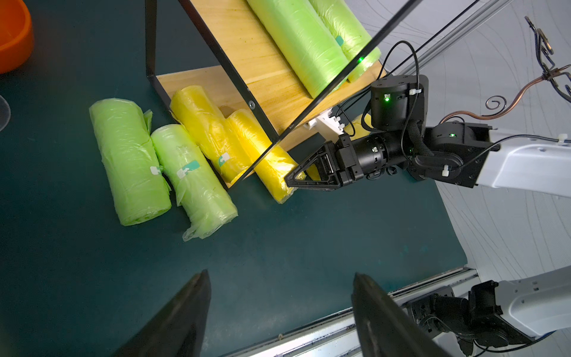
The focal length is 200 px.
**Question:** left or right for the lime green roll at [122, 125]
**Answer:** left

**Question:** How far am I from the yellow roll at [197, 113], measured at the fingertips? Measure in centimeters.
**Answer:** 24.0

**Question:** Which vertical adjustment, up or down in the camera picture, aims the jaws straight at the lime green roll at [122, 125]?
**Answer:** up

